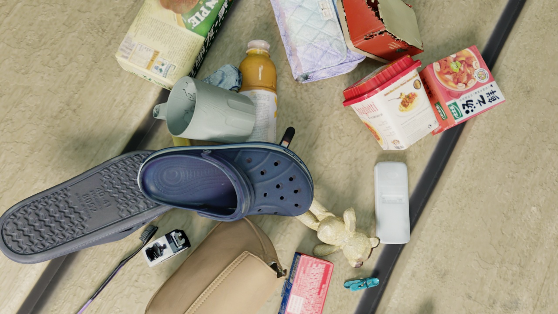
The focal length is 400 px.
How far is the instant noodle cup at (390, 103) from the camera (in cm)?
65.0
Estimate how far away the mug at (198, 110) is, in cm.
59.1
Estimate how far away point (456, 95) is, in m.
0.672
